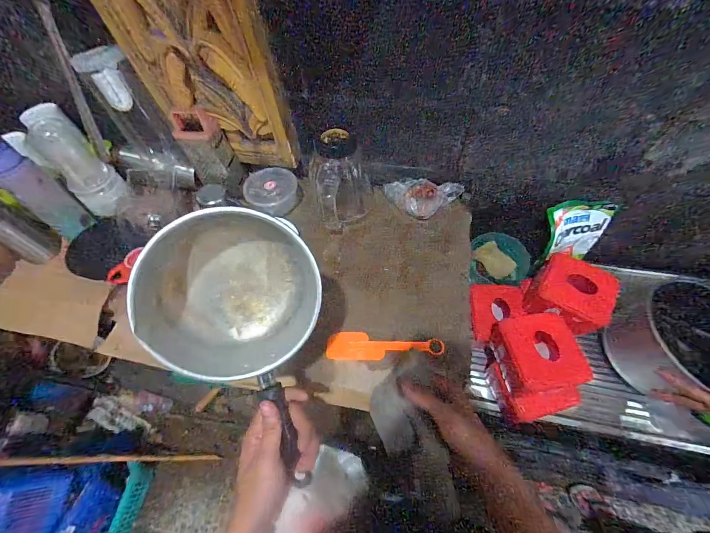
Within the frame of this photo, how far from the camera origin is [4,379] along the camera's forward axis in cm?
107.8

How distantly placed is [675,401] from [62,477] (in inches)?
65.02

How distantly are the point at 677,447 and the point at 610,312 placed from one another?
0.949ft

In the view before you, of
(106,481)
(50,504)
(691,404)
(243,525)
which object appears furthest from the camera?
(106,481)

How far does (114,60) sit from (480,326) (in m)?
0.870

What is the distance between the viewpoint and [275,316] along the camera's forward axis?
17.13 inches

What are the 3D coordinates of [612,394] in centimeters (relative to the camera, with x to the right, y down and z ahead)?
(56.1, 27.9, 69.1)

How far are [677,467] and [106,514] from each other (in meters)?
1.655

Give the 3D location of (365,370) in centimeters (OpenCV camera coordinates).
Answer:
(1.7, 17.1, 52.3)

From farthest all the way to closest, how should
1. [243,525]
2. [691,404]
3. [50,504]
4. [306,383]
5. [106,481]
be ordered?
[106,481] > [50,504] > [691,404] > [306,383] > [243,525]

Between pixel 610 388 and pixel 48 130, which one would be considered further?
pixel 610 388

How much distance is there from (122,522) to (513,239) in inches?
63.55

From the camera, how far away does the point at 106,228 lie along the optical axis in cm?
71.6

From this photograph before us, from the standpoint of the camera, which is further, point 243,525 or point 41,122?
point 41,122

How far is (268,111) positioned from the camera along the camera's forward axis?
1.991ft

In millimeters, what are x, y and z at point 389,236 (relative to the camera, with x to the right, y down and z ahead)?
(78, -65, 705)

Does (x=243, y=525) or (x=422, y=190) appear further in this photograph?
(x=422, y=190)

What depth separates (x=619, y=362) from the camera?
2.200 feet

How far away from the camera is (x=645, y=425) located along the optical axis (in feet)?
2.183

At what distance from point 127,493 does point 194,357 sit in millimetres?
1209

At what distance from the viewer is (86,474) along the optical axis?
1066 millimetres

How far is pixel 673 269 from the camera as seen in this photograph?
0.607m

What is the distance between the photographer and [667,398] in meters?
0.617
